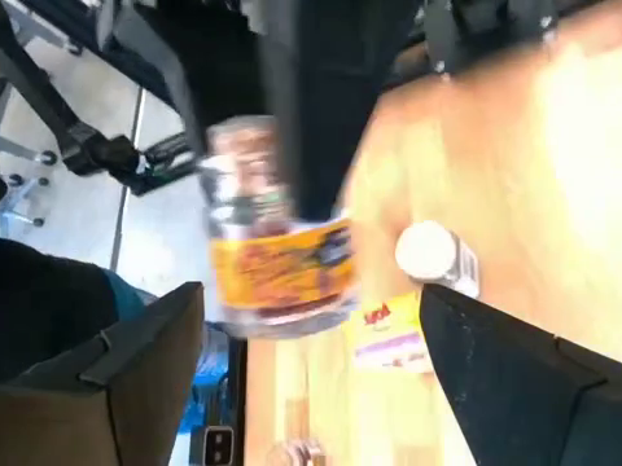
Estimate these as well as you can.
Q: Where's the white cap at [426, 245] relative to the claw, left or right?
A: right
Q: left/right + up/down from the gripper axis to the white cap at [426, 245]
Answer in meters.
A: 0.110 to the right, then 0.074 down
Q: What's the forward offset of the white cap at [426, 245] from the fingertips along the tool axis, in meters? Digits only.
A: 0.217
